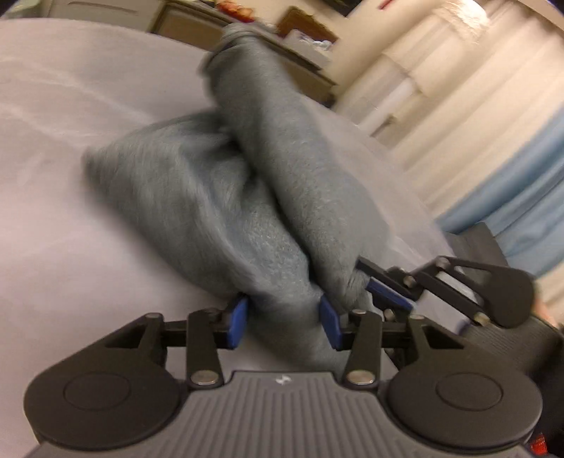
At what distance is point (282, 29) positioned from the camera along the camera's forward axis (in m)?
1.39

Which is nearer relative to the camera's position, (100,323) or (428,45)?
(100,323)

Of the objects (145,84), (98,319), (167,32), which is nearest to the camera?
(98,319)

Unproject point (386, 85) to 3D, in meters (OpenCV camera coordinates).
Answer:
(0.741, -1.118, 1.583)

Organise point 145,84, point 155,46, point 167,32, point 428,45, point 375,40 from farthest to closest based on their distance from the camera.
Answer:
point 375,40, point 428,45, point 167,32, point 155,46, point 145,84

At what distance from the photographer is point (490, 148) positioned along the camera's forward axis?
1279mm

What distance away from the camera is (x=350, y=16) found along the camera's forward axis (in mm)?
1384

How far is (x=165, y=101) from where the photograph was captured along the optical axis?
26.6 centimetres

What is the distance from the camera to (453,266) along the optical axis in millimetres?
182

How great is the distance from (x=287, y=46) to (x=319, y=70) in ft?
0.98

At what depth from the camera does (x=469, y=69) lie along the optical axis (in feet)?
4.16

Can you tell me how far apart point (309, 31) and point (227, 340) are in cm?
203.5

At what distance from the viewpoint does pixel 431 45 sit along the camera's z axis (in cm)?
125.9

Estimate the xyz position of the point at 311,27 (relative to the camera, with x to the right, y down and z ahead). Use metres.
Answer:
(0.190, -1.490, 1.411)

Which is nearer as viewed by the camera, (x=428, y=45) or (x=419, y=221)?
(x=419, y=221)

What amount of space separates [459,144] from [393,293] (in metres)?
1.82

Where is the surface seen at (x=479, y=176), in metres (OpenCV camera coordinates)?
(1.316, -0.414, 1.375)

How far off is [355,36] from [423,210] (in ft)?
5.61

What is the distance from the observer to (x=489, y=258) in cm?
125.3

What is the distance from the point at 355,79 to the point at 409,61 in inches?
23.47

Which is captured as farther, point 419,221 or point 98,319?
point 419,221

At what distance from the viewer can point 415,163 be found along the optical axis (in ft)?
5.70

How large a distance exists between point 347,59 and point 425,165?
1059 mm
